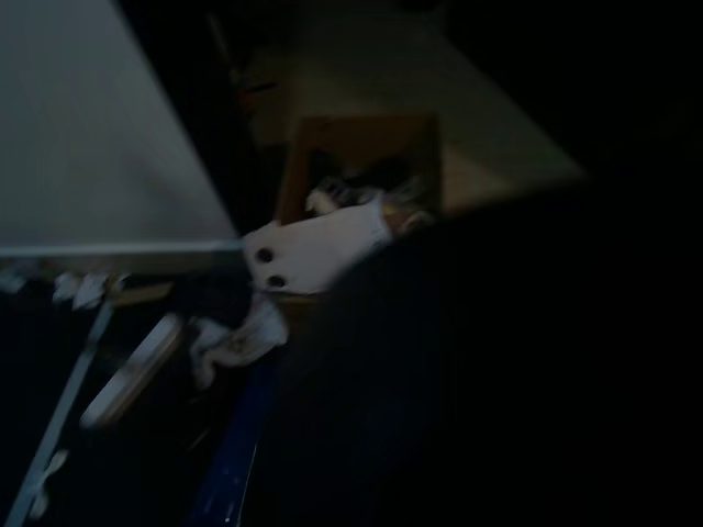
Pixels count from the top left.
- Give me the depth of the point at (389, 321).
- It's 0.13 meters away.
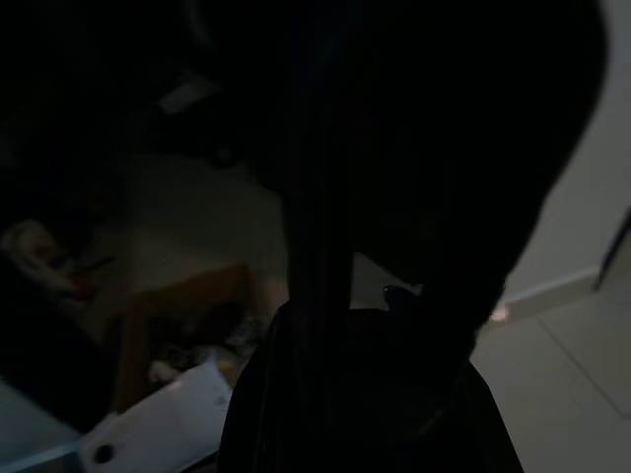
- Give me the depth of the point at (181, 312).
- It's 0.77 meters away.
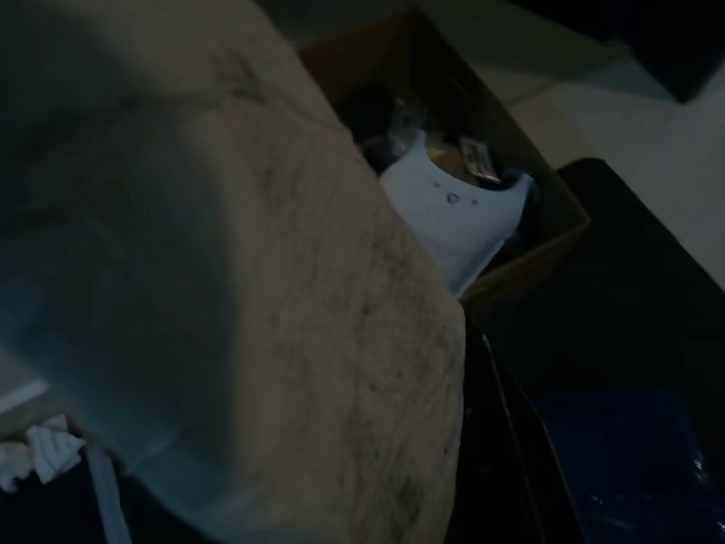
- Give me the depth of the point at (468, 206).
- It's 0.51 meters away.
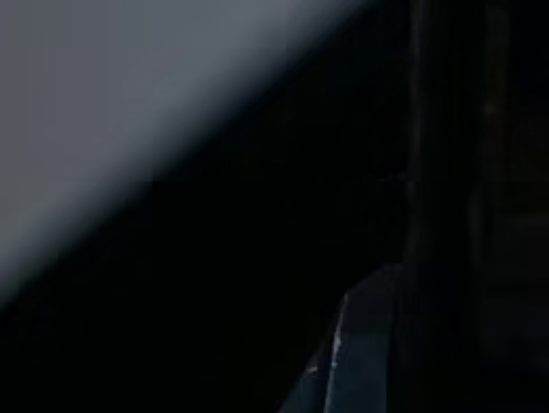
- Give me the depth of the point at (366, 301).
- It's 0.08 meters away.
